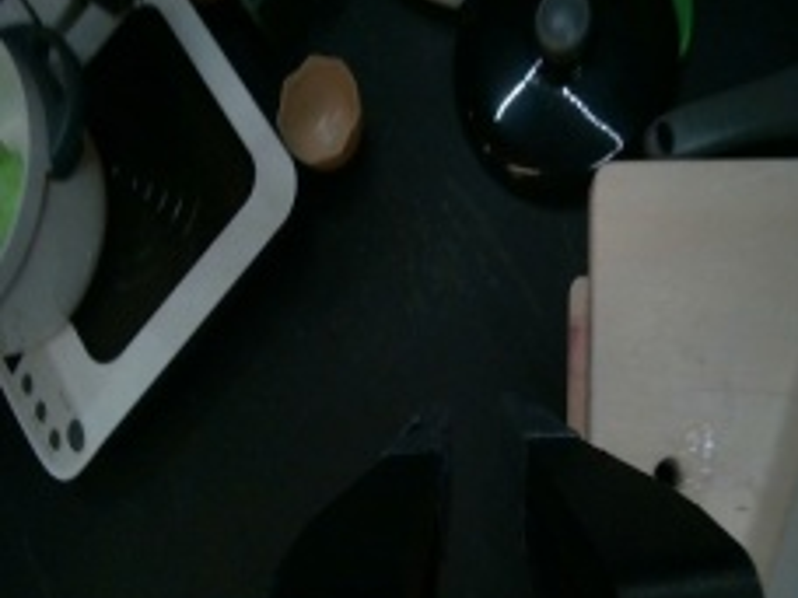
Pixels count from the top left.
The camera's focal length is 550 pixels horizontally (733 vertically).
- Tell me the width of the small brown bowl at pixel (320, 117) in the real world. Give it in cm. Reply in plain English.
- Looks like 5.0 cm.
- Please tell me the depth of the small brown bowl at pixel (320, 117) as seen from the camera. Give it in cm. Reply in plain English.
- It's roughly 31.6 cm from the lens.
